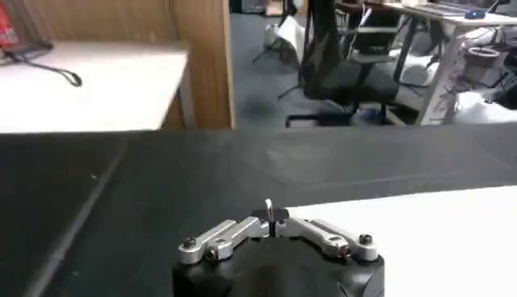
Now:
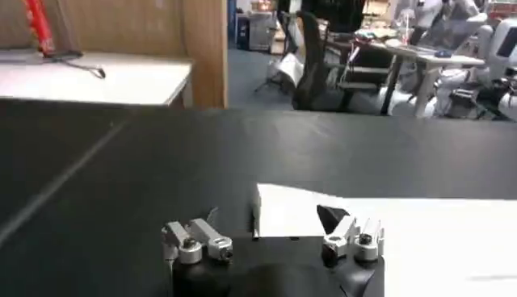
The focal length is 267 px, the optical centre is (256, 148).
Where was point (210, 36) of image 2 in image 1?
[207, 16]
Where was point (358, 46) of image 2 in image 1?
[370, 7]
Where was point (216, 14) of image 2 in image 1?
out of view
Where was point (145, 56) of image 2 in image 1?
[129, 44]
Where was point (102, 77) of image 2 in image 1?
[79, 84]
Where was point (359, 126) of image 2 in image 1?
[425, 149]
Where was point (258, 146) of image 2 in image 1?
[303, 204]
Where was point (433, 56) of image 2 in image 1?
[463, 18]
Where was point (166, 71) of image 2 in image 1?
[157, 65]
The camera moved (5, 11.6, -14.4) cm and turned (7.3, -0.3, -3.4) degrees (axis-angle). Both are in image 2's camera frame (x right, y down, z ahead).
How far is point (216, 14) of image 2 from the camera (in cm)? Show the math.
Same point in image 1: out of view, so can't triangulate
Depth ≈ 91.7 cm
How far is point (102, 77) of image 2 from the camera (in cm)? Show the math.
Same point in image 1: (79, 84)
Lens distortion: small
With the camera's turn undone = (79, 84) rotated by (-7.3, 0.3, 3.4) degrees = (88, 109)
Disparity in y = 109 − 77 = 32 px
Pixels from centre = 109 − 148 = -39 px
Depth = (focal length × move down − pixels from centre × move ahead) ÷ disparity = (267 × 11.6 − (-39) × (-14.4)) ÷ 32 = (3097.2 − 561.6) ÷ 32 = 2535.6 ÷ 32 = 79.2 cm
